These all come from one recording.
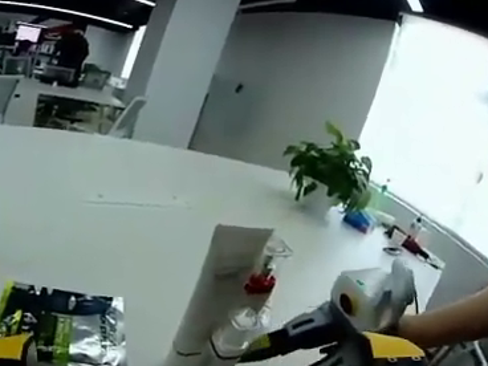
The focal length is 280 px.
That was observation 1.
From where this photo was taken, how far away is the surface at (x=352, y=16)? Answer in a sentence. It's roughly 8.6 feet from the lens.
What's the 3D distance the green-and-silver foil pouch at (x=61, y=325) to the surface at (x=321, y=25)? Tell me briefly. About 11.7 feet, straight-line.
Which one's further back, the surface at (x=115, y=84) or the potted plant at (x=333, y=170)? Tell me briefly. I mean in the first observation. the surface at (x=115, y=84)
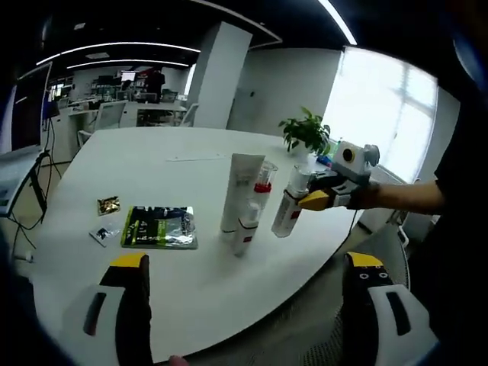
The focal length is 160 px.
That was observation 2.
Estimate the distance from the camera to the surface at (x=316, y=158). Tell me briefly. Somewhere near 4.2 feet.
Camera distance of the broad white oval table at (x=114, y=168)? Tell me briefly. About 1.4 feet.
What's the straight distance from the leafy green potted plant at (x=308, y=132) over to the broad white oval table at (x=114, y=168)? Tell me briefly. roughly 3.5 feet
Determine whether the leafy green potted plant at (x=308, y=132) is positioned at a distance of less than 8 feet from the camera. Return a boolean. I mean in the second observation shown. True
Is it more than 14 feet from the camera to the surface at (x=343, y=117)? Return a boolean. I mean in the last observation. False
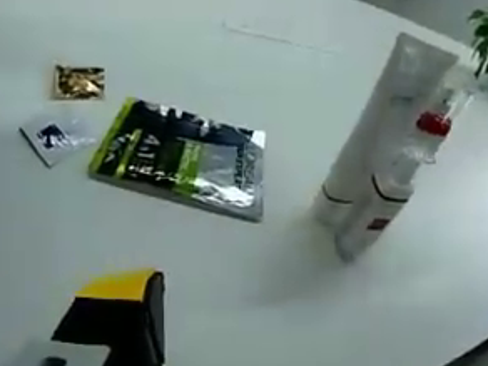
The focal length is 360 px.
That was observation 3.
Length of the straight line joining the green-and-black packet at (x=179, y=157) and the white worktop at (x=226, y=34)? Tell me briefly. Roughly 1.1 feet in a straight line.
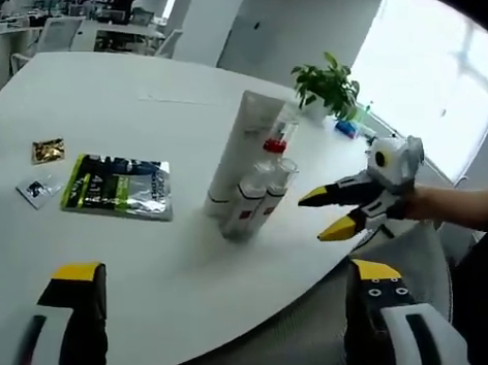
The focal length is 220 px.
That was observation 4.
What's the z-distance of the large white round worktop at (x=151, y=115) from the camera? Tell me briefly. Looks like 1.6 feet.
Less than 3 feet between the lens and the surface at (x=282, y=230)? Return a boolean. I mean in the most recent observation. True
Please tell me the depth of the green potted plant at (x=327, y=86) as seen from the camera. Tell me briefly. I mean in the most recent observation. 3.1 feet from the camera.
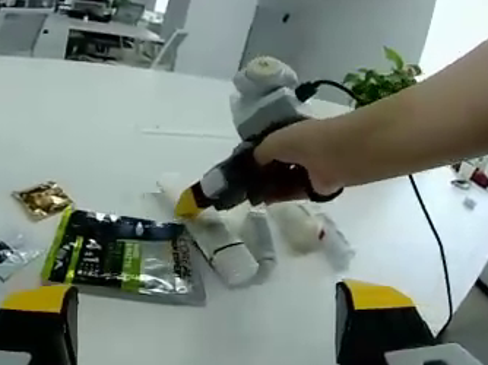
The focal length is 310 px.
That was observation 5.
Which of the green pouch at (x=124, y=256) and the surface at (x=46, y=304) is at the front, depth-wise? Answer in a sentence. I'd say the surface at (x=46, y=304).
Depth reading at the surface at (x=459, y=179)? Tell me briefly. Maybe 3.6 feet.
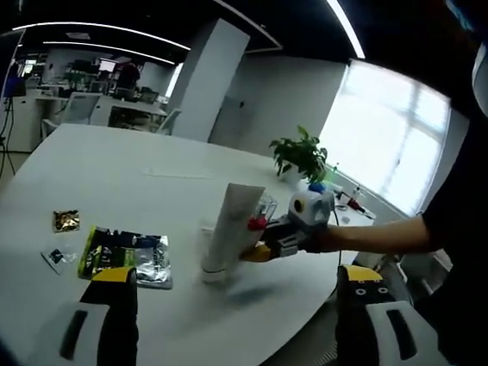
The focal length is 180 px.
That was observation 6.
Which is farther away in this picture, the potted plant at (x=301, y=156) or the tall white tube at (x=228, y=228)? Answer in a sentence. It would be the potted plant.
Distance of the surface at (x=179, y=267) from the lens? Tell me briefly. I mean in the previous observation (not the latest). 1.0 feet.
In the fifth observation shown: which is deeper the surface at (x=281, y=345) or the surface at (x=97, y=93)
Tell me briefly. Looks like the surface at (x=97, y=93).
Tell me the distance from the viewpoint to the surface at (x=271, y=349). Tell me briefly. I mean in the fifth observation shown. 0.9 feet.
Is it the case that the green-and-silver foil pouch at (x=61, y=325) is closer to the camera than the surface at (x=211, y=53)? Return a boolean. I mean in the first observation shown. True
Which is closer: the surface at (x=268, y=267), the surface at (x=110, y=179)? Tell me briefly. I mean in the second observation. Should be the surface at (x=268, y=267).
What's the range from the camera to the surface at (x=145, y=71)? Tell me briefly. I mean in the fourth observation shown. Depth: 2.3 feet.
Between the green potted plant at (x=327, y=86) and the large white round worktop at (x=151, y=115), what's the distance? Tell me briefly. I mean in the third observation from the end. approx 2.8 feet
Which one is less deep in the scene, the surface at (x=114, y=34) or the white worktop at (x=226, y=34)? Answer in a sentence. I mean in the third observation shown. The surface at (x=114, y=34) is nearer.
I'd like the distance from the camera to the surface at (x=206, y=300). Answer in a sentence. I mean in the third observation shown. It's about 0.8 feet away.
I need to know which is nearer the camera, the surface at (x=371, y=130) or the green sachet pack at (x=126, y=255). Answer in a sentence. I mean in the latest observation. The nearer one is the green sachet pack at (x=126, y=255).
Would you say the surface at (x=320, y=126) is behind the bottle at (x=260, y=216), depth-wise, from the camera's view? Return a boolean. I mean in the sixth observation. True
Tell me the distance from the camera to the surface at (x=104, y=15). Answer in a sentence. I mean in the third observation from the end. Its depth is about 6.8 feet.
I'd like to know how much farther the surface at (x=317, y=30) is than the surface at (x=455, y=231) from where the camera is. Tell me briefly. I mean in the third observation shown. 1.2 feet more distance.
